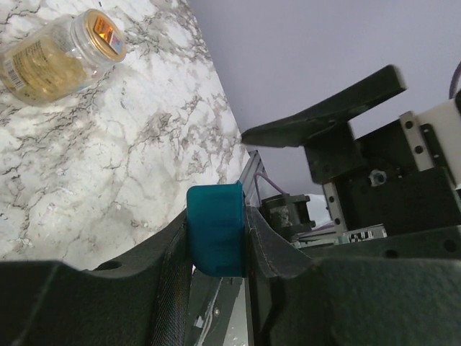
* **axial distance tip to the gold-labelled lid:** 13.4 centimeters
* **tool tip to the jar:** 16.6 centimeters
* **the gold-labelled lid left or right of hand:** left
